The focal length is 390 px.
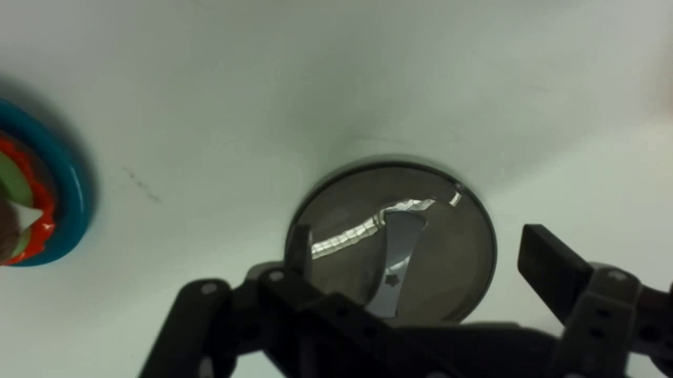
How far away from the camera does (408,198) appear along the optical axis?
19.6 centimetres

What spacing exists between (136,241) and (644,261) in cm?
27.9

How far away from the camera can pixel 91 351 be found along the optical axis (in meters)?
0.246

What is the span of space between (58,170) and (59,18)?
7.0 centimetres

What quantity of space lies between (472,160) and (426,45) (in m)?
0.060

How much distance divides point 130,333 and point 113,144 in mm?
122

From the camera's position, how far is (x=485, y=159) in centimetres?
19.1

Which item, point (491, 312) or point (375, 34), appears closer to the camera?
point (375, 34)

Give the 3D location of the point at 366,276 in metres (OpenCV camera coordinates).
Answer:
(0.015, 0.047, 0.211)

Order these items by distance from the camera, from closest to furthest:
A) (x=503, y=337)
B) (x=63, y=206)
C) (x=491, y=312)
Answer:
(x=503, y=337), (x=63, y=206), (x=491, y=312)

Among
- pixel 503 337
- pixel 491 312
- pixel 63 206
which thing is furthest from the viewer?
pixel 491 312

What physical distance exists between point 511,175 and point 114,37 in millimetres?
198

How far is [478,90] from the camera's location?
179 millimetres

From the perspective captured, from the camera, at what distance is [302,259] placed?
128 mm

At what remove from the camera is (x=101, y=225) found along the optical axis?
0.210 meters

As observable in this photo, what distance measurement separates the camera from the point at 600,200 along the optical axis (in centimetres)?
19.8

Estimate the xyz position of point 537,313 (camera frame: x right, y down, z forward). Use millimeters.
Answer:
(116, 72, 226)

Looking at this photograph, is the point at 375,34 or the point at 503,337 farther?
the point at 375,34

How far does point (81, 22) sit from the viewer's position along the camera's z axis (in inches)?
6.78

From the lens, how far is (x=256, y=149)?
0.630 feet

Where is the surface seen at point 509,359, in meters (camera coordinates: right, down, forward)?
(0.038, 0.037, 0.085)

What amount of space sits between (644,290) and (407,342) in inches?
3.30

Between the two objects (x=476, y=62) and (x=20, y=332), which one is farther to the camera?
(x=20, y=332)
